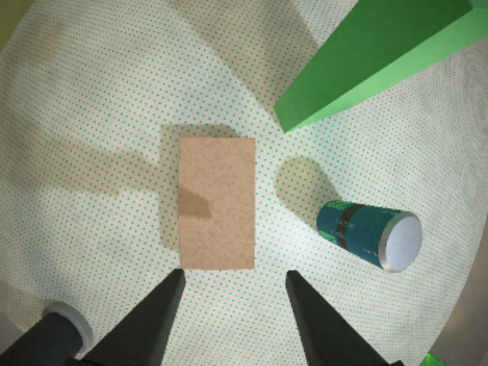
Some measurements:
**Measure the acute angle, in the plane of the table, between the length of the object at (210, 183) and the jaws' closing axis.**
Approximately 89 degrees

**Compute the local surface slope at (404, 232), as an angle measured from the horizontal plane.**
Approximately 0 degrees

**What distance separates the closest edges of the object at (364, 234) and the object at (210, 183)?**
Approximately 8.4cm

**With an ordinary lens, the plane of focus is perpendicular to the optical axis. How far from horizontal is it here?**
Approximately 7 degrees

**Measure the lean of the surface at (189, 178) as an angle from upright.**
Approximately 90 degrees

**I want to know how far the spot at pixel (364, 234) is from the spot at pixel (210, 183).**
Approximately 14.8cm

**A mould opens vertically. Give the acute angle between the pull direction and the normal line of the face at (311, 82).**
Approximately 90 degrees

